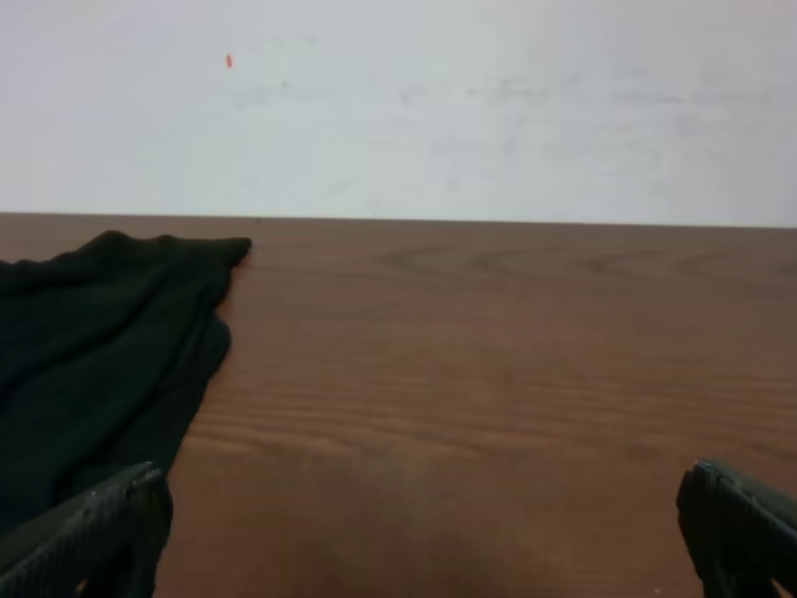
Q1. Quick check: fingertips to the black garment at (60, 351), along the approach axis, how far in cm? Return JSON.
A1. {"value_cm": 23.0}

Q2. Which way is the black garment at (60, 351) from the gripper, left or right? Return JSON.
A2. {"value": "left"}

